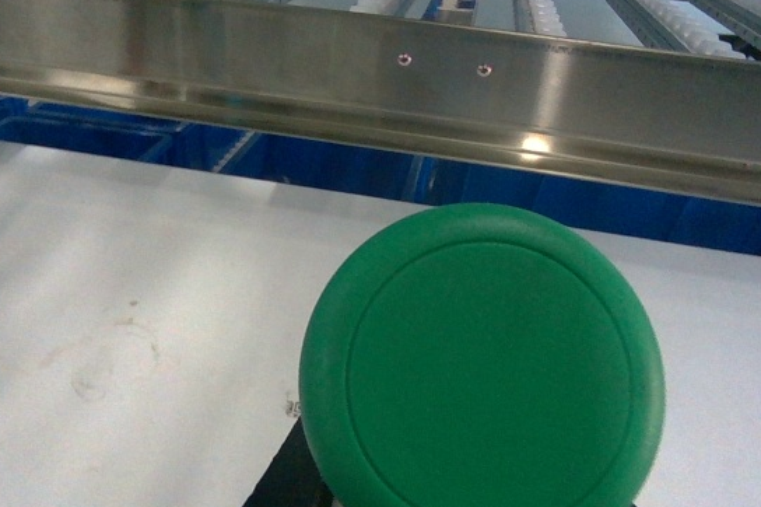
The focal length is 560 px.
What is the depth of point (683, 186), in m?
0.417
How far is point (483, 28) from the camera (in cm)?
35.3
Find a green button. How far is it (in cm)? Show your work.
Position in the image: (483, 385)
Endpoints: (300, 398), (664, 380)
Size in the image = √((664 - 300)² + (398 - 380)²) = 364 px
True size ≈ 4.1 cm
Distance = focal length × true size / size in the image = 560 × 4.1 / 364 = 6.3 cm
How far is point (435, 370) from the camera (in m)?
0.061
